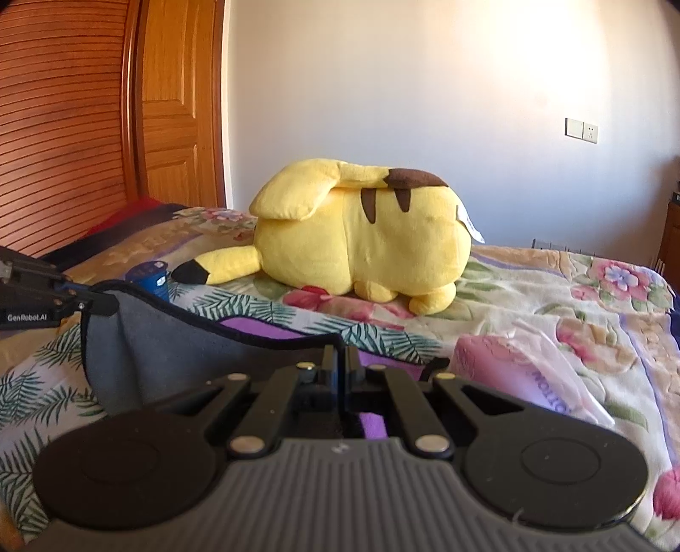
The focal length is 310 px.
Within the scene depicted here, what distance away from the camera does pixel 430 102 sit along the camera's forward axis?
1.189 meters

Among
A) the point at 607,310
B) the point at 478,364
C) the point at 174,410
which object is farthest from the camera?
the point at 607,310

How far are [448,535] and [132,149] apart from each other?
0.983 metres

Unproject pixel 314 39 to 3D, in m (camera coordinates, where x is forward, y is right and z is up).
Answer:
(1.231, -0.133, 1.187)

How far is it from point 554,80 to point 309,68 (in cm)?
116.2

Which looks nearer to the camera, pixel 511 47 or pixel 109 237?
pixel 109 237

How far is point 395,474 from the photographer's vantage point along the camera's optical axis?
0.154 ft

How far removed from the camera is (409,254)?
0.450 meters

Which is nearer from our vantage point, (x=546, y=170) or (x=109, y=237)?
(x=109, y=237)

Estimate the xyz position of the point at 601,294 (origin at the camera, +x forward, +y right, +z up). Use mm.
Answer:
(487, 540, -34)

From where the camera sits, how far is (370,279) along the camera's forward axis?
1.601ft

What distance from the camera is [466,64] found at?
3.448ft

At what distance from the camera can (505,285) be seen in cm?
53.8

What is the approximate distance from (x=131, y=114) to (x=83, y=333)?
0.772 m

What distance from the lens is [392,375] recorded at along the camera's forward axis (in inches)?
3.51

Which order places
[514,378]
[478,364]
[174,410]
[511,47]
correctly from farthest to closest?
[511,47] → [478,364] → [514,378] → [174,410]

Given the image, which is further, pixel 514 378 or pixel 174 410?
pixel 514 378

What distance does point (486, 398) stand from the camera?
0.072 meters

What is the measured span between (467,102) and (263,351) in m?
1.381

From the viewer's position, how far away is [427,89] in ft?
3.833

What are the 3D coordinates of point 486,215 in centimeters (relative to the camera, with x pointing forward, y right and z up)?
(129.3, 65.4, 28.5)

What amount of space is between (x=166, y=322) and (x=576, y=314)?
585mm

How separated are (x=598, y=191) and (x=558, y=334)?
3.663 ft
